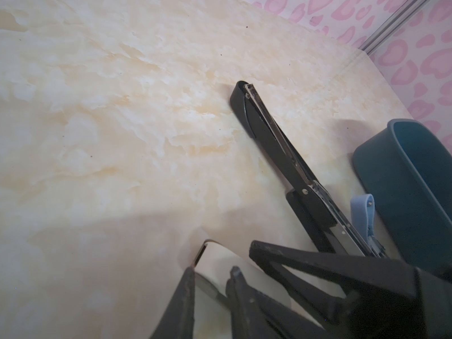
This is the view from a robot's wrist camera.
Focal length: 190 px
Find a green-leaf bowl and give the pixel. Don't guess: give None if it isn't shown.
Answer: None
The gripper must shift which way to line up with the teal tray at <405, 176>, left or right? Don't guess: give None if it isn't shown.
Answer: right
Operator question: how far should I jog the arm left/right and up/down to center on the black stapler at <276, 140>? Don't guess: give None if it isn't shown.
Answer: 0.076 m to the right and 0.019 m up
